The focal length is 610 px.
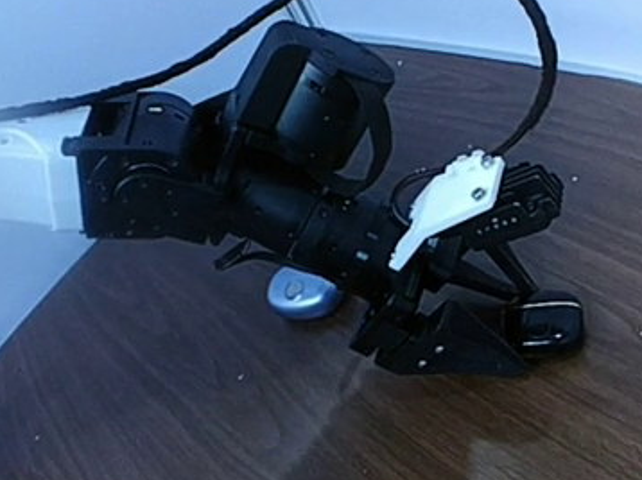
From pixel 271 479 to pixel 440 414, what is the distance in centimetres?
12.4

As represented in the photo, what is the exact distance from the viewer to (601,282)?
37.4 centimetres

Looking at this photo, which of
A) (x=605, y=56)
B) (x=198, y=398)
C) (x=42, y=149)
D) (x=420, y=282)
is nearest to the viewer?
(x=42, y=149)

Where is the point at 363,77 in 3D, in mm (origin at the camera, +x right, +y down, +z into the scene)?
(19, -78, 287)

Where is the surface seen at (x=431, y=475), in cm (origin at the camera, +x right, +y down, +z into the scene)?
(6.4, 14.0, 33.9)

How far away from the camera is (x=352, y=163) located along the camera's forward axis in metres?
0.58

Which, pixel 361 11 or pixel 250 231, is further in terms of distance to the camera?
pixel 361 11

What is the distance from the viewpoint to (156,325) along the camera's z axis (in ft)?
1.84

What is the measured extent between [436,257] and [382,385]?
116mm

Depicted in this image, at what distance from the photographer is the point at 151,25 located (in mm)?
763

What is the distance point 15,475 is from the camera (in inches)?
20.35

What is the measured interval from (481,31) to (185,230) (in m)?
0.46

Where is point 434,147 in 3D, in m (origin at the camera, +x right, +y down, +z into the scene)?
(0.104, -0.086, 0.549)

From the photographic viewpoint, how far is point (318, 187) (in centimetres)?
33.0

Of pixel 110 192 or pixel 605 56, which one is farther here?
pixel 605 56

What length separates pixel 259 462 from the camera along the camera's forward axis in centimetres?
40.3

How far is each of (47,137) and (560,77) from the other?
458mm

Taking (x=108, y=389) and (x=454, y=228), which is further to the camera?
(x=108, y=389)

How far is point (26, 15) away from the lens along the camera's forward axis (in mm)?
656

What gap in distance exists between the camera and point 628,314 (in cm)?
34.8

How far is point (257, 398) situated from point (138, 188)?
0.21 meters

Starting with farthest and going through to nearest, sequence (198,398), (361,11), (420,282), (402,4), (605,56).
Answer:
(361,11), (402,4), (605,56), (198,398), (420,282)

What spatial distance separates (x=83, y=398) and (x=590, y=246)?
1.528 ft
